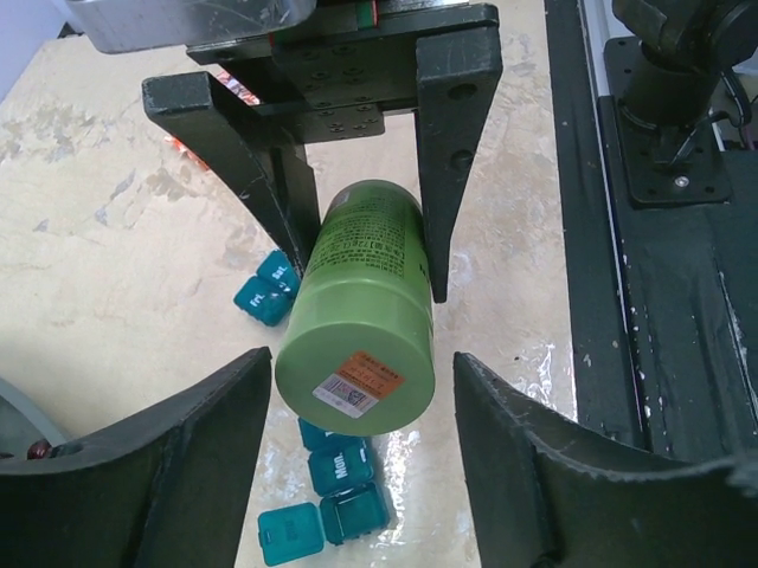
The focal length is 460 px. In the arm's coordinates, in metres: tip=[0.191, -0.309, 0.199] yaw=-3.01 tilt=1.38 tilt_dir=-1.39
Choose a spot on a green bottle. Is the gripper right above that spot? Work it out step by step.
Green bottle: at (361, 296)
Where the gripper would land: (361, 363)
Error right in the picture ≈ 0.005 m
Error up in the picture ≈ 0.014 m
Picture right, in the arm's axes = (cos(yaw), sin(yaw)) = (cos(-3.01), sin(-3.01)) = (-0.991, -0.131)
Picture up, in the arm's axes = (-sin(yaw), cos(yaw)) = (0.131, -0.991)
Move = error right × picture right + error up × picture up = 0.005 × (-0.991, -0.131) + 0.014 × (0.131, -0.991) = (-0.003, -0.015) m
New position = tip + move = (0.191, -0.309) + (-0.003, -0.015) = (0.188, -0.324) m
Length of the move = √((-0.003)² + (-0.015)²) = 0.015 m
Lined up (within 0.02 m)? 0.015 < 0.02, so yes
